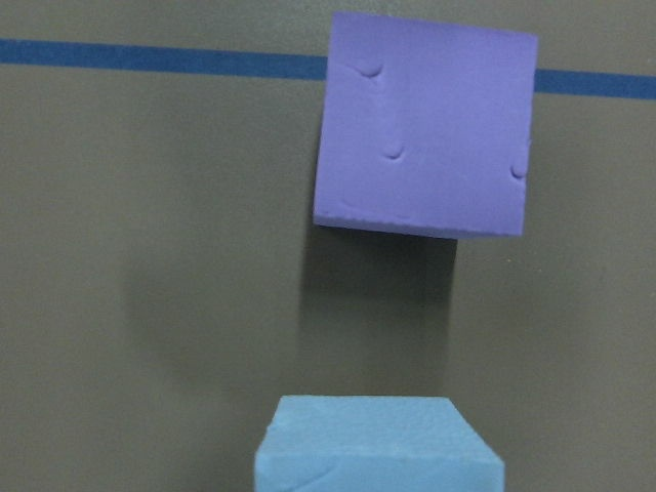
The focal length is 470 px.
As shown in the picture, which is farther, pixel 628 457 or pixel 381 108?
pixel 628 457

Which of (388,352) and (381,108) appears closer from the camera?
(381,108)

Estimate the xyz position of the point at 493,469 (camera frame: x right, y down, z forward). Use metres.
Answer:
(0.036, 0.049, 0.102)

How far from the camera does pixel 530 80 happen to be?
0.446 feet

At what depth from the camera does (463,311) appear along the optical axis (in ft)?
0.639

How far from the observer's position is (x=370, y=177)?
13.4 cm

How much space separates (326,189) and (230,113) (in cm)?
7.9

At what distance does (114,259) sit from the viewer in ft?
0.620

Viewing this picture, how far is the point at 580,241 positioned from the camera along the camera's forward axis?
19.7 centimetres

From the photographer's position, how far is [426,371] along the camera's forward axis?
0.636 feet

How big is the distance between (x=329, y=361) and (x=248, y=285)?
0.045 metres

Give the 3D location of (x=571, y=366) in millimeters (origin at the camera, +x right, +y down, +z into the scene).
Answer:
(101, 51, 197)

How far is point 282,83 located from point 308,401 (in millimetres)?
124

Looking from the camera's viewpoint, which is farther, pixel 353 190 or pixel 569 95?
pixel 569 95

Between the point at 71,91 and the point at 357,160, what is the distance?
0.130 meters

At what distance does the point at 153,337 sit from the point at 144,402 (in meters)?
0.026

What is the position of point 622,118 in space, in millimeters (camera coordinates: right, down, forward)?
(124, -53, 198)

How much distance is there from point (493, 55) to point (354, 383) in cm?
13.0

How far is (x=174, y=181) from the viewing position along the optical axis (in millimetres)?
190

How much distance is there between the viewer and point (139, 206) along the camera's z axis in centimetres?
19.0

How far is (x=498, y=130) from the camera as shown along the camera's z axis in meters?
0.135
